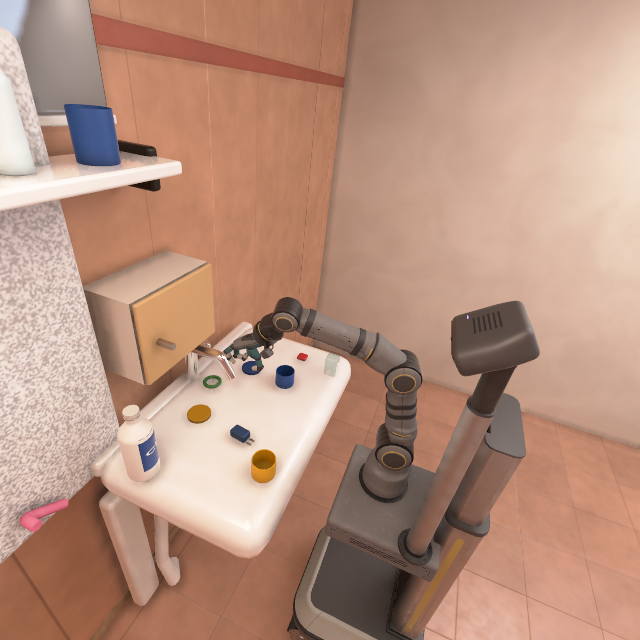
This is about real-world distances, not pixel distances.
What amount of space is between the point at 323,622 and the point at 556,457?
6.049ft

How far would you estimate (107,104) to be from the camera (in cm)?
82.6

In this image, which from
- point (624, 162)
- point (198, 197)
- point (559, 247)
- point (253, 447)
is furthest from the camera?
point (559, 247)

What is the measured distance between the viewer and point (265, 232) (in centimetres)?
172.4

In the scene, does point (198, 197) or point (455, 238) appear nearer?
point (198, 197)

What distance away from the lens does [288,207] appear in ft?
6.190

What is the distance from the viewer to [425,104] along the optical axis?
6.630 ft

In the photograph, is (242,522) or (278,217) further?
(278,217)

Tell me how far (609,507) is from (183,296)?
2.553 meters

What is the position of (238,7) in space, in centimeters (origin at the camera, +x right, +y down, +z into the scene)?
(-25.3, -96.9, 113.3)

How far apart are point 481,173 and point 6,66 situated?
6.913 ft

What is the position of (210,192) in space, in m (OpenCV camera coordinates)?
(-0.377, -0.439, 1.258)

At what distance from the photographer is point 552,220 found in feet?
6.751

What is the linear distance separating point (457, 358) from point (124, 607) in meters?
1.716

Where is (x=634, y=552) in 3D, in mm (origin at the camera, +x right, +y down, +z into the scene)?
(1610, 1191, 1873)

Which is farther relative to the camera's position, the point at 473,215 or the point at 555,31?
the point at 473,215

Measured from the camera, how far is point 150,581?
4.728ft

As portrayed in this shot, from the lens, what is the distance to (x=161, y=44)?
2.979 ft

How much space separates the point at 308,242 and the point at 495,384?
1824 millimetres

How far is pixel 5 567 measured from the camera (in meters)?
0.914

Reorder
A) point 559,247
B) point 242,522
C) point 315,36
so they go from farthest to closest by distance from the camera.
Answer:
point 559,247 > point 315,36 > point 242,522

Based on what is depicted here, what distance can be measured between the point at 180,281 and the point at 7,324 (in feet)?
1.253

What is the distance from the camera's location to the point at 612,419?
8.081ft
